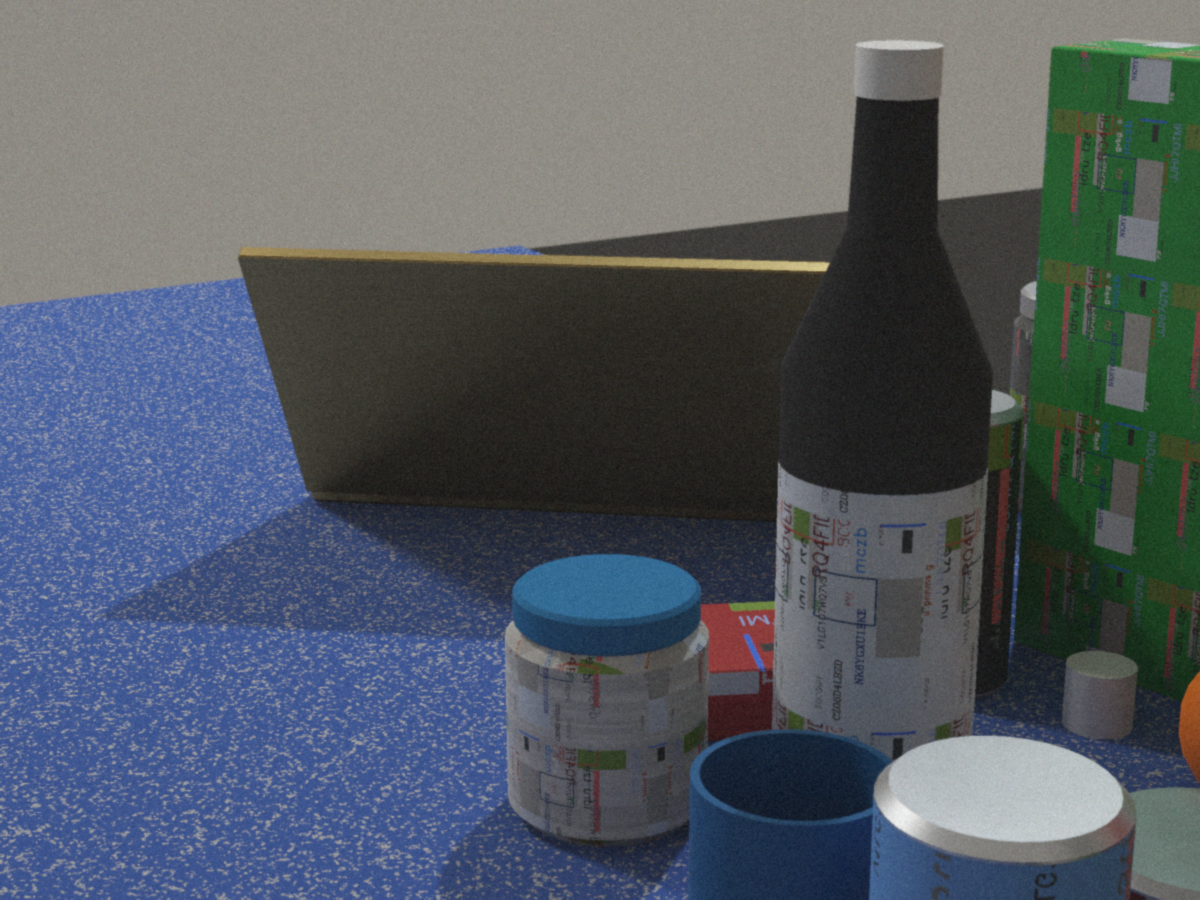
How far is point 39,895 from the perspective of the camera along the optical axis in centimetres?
72.6

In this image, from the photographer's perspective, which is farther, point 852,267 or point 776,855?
point 852,267

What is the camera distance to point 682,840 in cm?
76.4

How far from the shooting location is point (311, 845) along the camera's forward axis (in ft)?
2.50

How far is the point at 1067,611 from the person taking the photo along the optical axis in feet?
3.02

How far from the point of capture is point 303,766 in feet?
2.71

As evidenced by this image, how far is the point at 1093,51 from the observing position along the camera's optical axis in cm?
85.1

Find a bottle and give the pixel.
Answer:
[884,447]

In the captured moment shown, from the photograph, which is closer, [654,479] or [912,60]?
[912,60]

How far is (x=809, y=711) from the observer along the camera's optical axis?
28.68 inches

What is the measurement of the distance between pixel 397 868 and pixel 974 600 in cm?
23.7

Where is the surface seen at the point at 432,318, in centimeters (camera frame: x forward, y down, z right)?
(102.6, -6.8, -8.7)

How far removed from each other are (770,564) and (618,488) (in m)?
0.11

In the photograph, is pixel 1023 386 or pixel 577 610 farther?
pixel 1023 386

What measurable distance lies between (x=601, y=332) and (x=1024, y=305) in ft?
0.81

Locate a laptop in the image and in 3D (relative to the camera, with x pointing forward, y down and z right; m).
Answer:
(532, 378), at (1.052, -0.038, -0.036)

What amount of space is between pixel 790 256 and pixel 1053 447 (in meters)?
4.63

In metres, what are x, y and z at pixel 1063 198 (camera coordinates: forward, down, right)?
(0.877, -0.111, 0.205)

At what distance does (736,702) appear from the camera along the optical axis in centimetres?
84.3
